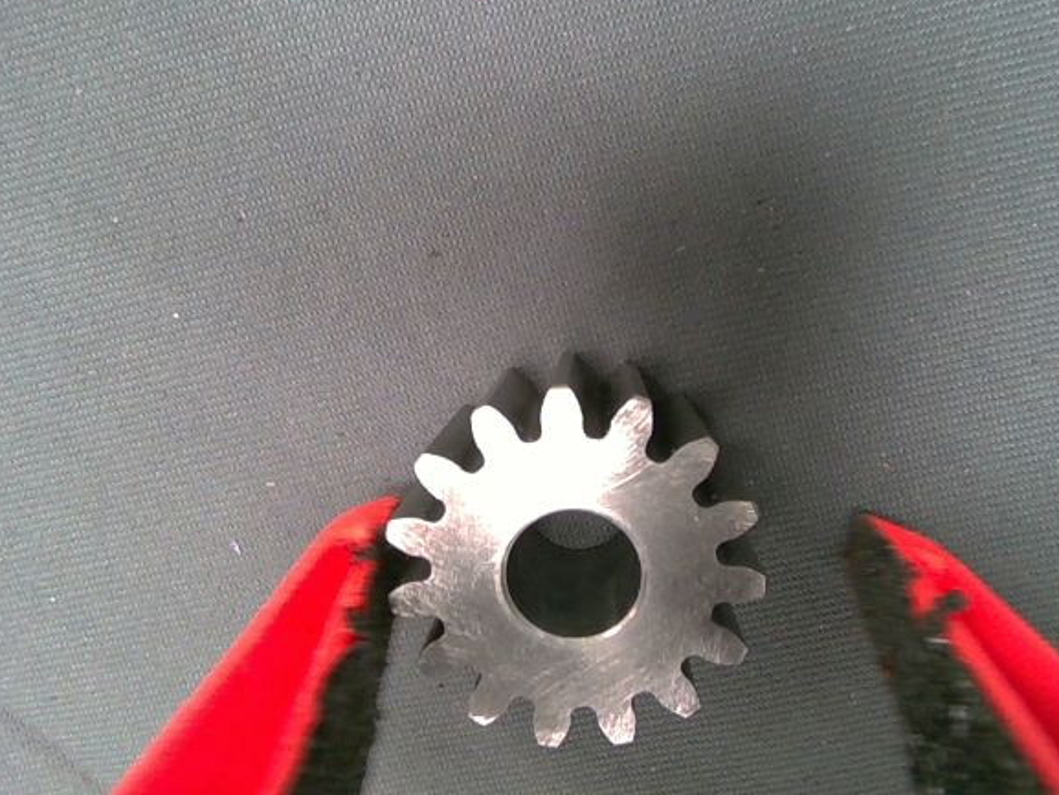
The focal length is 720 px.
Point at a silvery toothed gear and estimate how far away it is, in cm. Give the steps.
Pixel: (562, 628)
Edges: (456, 666), (716, 447)
Size in the image = √((716 - 456)² + (666 - 447)²) = 340 px
True size ≈ 3.8 cm
Depth = focal length × true size / size in the image = 720 × 3.8 / 340 = 8.0 cm
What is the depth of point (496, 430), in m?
0.076
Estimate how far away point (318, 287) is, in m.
0.100
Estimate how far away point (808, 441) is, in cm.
10.1
